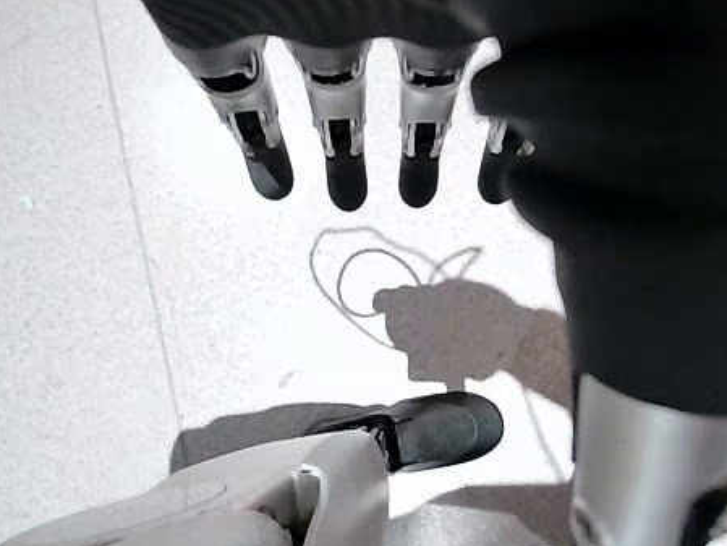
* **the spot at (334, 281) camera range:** 51.7 cm
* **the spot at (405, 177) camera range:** 20.7 cm
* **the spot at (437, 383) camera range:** 48.8 cm
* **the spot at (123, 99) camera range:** 57.6 cm
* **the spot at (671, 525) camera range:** 8.5 cm
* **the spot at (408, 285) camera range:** 51.3 cm
